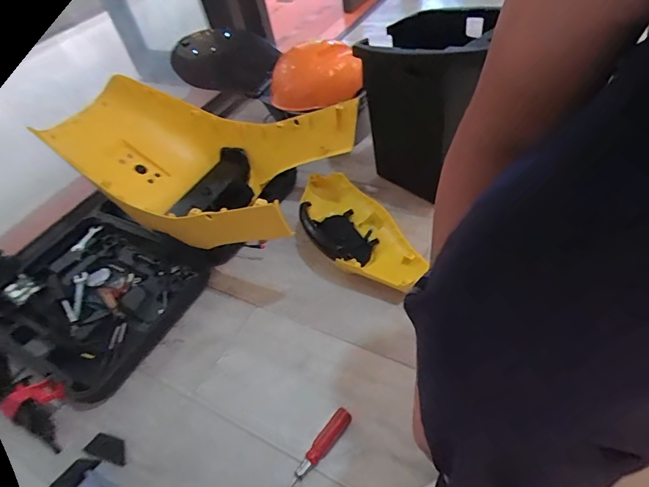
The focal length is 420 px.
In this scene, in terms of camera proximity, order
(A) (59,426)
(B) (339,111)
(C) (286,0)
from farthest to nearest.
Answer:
(C) (286,0) → (B) (339,111) → (A) (59,426)

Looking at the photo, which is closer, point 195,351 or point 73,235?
point 195,351

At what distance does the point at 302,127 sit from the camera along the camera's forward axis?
2.897 feet

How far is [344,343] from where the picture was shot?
0.715 metres

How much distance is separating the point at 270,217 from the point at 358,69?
666 mm

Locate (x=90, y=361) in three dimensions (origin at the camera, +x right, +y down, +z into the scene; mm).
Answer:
(-414, 208, 743)

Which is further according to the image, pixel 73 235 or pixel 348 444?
pixel 73 235

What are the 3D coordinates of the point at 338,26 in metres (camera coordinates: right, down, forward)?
(0.067, -1.045, 2.022)

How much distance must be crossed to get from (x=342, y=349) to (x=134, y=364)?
0.372 meters

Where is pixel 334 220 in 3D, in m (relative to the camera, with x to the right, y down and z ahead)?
(0.021, -0.050, 0.905)

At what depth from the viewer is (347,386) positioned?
2.169ft

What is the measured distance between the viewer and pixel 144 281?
2.844 feet

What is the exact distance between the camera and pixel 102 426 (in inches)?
26.39

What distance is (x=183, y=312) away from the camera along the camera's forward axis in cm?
80.6

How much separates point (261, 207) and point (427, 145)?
0.386 metres

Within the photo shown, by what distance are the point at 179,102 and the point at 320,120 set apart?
333 millimetres

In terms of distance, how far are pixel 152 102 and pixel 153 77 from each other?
670 mm

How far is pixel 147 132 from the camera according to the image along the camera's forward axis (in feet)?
3.117

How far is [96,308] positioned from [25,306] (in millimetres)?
149

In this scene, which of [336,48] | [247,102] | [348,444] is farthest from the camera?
[247,102]

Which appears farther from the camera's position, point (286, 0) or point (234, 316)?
point (286, 0)

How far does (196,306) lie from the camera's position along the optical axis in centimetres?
80.7

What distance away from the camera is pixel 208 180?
0.941 metres
